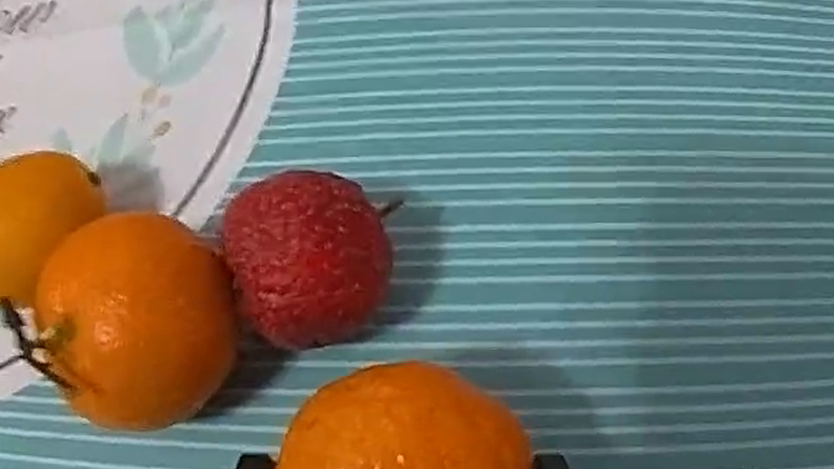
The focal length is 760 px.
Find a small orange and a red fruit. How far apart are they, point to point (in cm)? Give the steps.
Small orange: pixel (8, 220), depth ≈ 13.6 cm
Red fruit: pixel (305, 243), depth ≈ 12.6 cm
Difference in the image plane ≈ 6.2 cm
Depth difference = 13.6 − 12.6 = 1.0 cm
Straight-line distance = √(difference in the image plane² + depth difference²) = √(6.2² + 1.0²) = 6.3 cm
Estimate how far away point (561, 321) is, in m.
0.143
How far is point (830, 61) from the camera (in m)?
0.157
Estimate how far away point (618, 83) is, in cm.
16.1
